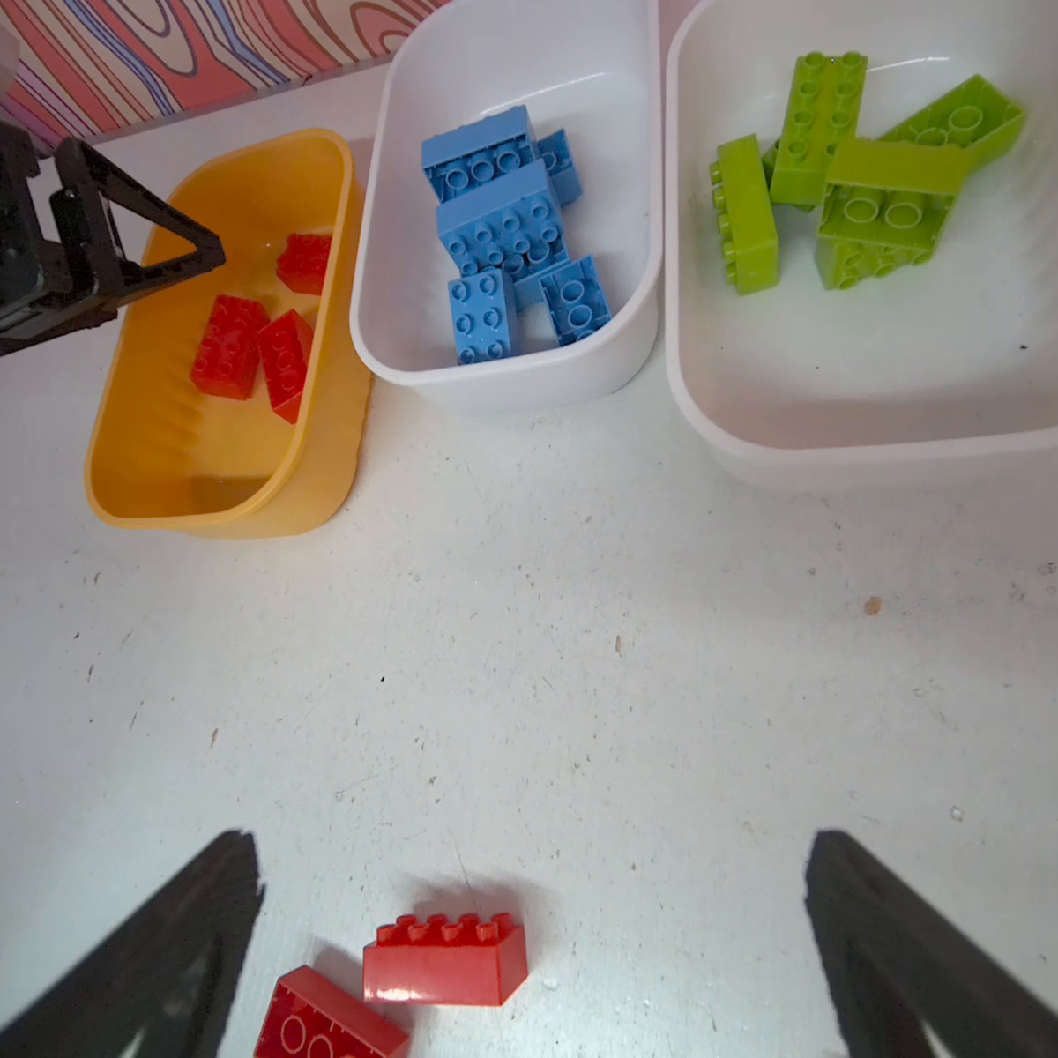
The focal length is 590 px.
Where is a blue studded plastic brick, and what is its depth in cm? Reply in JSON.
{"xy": [479, 152], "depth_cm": 33.7}
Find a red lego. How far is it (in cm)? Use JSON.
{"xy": [431, 960], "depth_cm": 24.4}
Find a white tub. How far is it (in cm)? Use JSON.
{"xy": [942, 368], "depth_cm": 26.6}
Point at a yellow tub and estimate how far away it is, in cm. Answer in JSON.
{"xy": [197, 465], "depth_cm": 41.4}
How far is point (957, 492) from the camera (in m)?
0.252
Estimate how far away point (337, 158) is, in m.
0.373
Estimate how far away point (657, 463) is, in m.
0.302
